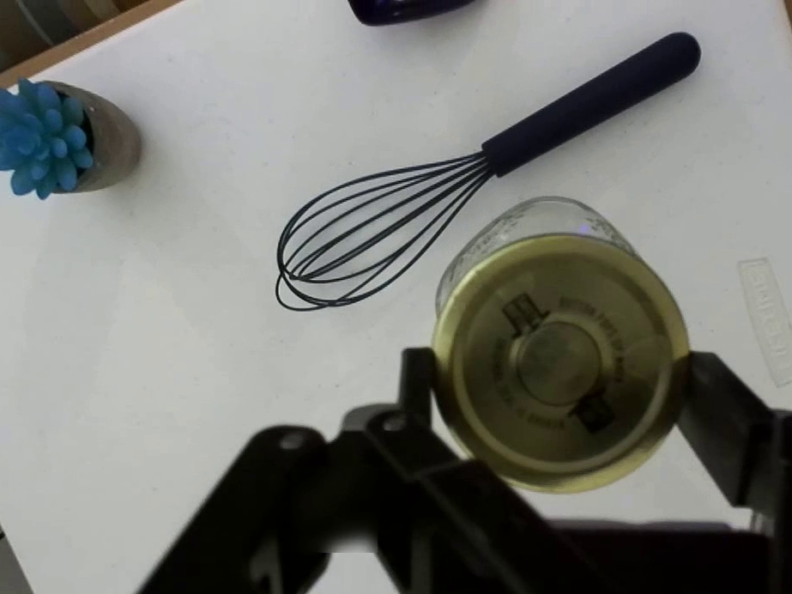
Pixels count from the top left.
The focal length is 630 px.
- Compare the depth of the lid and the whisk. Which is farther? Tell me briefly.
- The farther one is the whisk.
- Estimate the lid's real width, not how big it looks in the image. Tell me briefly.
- 6 centimeters
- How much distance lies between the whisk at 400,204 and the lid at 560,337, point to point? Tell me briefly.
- roughly 24 centimeters
